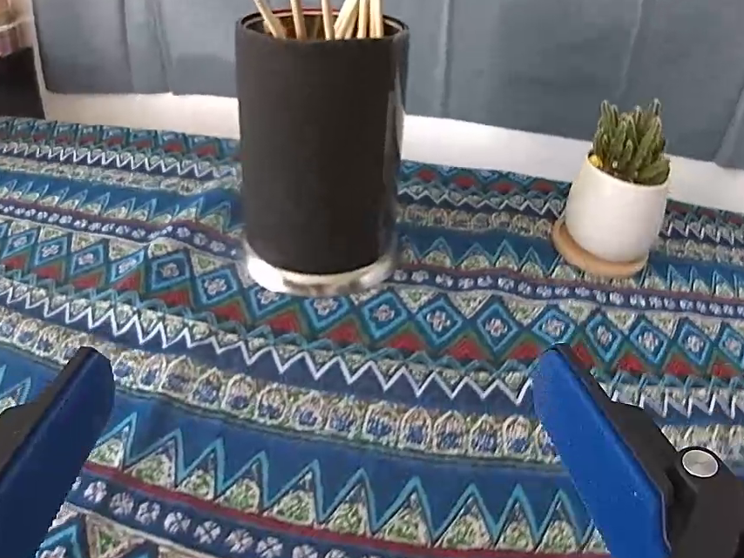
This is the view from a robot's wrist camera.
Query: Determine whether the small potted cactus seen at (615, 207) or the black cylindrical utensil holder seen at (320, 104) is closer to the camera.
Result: The black cylindrical utensil holder.
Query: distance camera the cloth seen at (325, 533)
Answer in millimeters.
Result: Roughly 202 mm.
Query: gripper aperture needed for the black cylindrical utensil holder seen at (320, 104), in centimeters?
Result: Roughly 9.8 cm.
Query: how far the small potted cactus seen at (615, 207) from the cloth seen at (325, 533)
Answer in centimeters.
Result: Roughly 28.4 cm.
